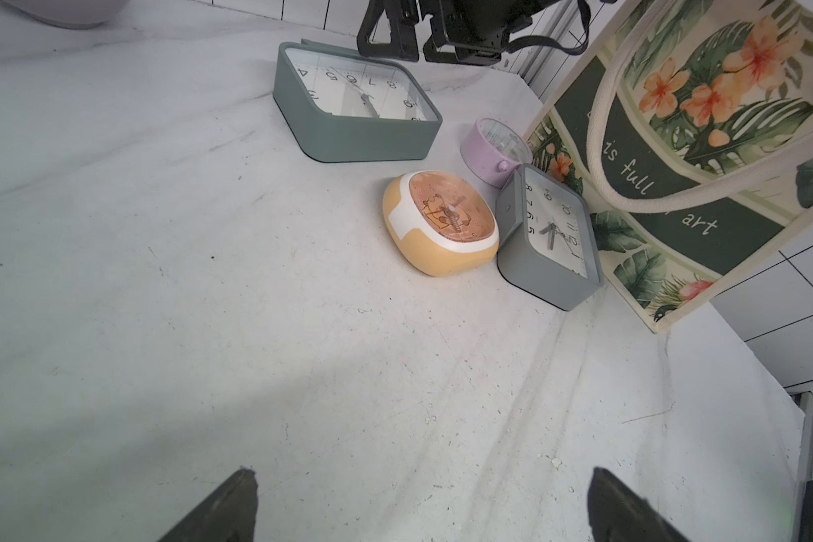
Prompt: Someone meant to say 'the left one' of the grey clock at column 547, row 237 and the sage-green square clock at column 359, row 102, as the camera sees them, but said 'the right one' by mistake. Which did they intend, the sage-green square clock at column 359, row 102 or the grey clock at column 547, row 237?
Response: The sage-green square clock

Prompt: If you spun the picture half a turn, which of the grey clock at column 547, row 237 or the small lilac clock at column 494, row 144 would sit lower in the frame?
Response: The small lilac clock

Prompt: If the grey clock at column 547, row 237 were stacked directly on top of the sage-green square clock at column 359, row 102, which way would the grey clock at column 547, row 237 have to shift sideways in the image: right or left?
Response: Left

Prompt: Rotate the picture 90 degrees clockwise: which edge, top or bottom, is the canvas bag at column 696, row 149 now closer to?
Response: Bottom

Prompt: Sorting the grey clock at column 547, row 237 and the small lilac clock at column 494, row 144 by pixel row counted from the top, smallest first, which ends up first in the list: the small lilac clock at column 494, row 144 or the grey clock at column 547, row 237?
Response: The small lilac clock

